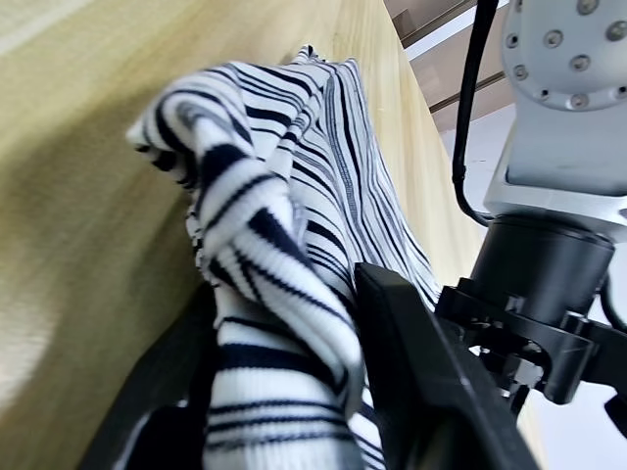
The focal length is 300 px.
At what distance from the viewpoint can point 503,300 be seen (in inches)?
5.02

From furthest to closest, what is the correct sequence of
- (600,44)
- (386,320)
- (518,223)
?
(518,223), (600,44), (386,320)

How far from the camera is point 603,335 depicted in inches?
4.67

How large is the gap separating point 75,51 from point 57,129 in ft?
0.088

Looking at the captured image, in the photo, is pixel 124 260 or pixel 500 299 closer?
pixel 124 260

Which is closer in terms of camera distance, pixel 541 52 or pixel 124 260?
pixel 124 260

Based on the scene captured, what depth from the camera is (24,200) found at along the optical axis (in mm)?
66

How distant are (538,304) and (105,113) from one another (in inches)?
6.68

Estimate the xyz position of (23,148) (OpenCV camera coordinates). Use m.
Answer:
(-0.067, -0.024, 0.068)

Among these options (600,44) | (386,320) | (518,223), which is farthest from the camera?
(518,223)

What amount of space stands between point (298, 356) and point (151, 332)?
43 millimetres

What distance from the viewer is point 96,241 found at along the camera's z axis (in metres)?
0.075

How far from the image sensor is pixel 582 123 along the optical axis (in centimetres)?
11.5

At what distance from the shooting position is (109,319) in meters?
0.073

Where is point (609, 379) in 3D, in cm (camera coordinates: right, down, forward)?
(11.7, 5.0, 11.5)

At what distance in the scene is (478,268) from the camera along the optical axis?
14.7 cm

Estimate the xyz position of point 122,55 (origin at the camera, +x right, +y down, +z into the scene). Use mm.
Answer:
(-60, -63, 94)

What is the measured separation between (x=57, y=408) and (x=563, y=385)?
161 mm

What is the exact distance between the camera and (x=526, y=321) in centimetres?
12.0

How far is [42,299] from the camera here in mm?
64

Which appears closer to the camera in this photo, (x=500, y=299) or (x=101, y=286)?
(x=101, y=286)

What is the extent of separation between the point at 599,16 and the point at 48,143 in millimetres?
175

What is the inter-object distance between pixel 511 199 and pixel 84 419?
17.1 centimetres
